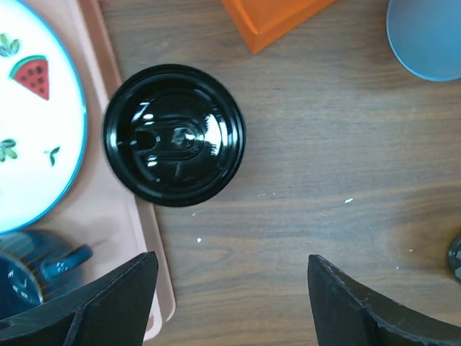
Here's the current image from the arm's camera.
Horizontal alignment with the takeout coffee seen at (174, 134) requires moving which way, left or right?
Left.
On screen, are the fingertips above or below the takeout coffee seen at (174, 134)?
Below.
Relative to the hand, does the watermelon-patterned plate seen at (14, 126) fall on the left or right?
Left.
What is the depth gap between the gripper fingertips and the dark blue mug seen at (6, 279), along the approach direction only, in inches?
1.9 in.
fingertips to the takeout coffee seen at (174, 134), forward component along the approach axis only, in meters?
0.108 m.
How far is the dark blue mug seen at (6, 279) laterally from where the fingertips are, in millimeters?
182 mm left.
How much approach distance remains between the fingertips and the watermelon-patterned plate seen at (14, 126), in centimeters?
15.5 cm.
